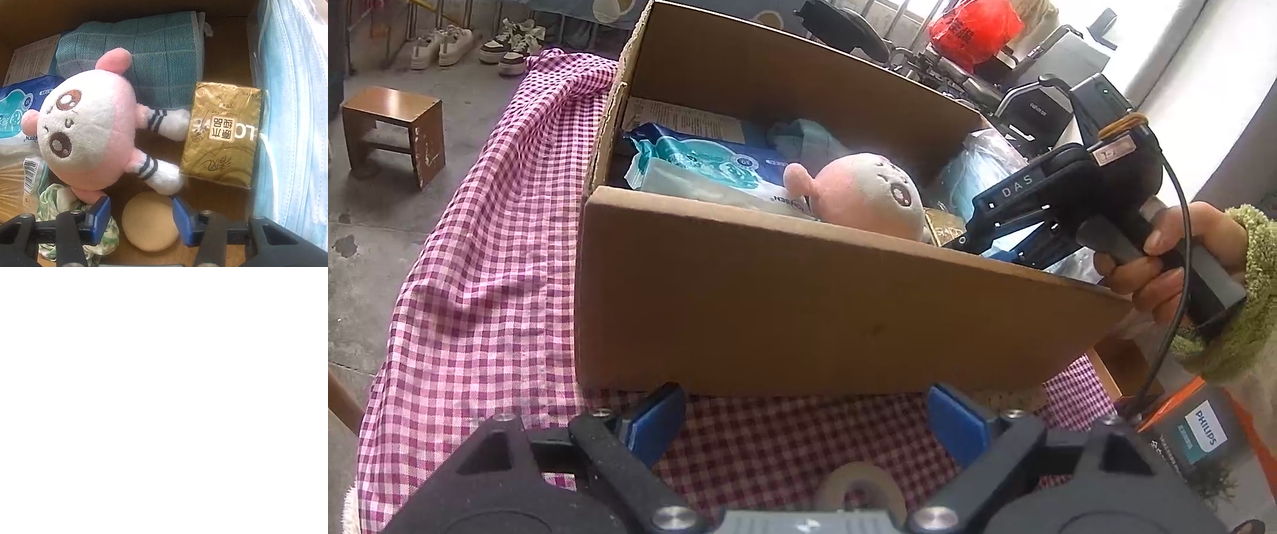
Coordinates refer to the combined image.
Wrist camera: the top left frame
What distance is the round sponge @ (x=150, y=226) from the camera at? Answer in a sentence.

The round sponge @ (x=150, y=226) is at a depth of 7.3 inches.

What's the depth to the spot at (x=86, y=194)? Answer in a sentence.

The camera is separated from the spot at (x=86, y=194) by 6.8 inches.

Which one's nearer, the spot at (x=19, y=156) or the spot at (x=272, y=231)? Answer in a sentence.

Of the spot at (x=19, y=156) and the spot at (x=272, y=231), the lower depth value goes to the spot at (x=272, y=231).

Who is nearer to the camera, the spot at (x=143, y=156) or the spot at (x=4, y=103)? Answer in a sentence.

Checking the spot at (x=143, y=156) against the spot at (x=4, y=103), the one with less depth is the spot at (x=143, y=156).

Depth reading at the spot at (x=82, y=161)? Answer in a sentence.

The camera depth at the spot at (x=82, y=161) is 6.0 inches.

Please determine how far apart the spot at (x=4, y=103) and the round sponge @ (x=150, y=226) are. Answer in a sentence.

The round sponge @ (x=150, y=226) lies at a distance from the spot at (x=4, y=103) of about 9.2 inches.

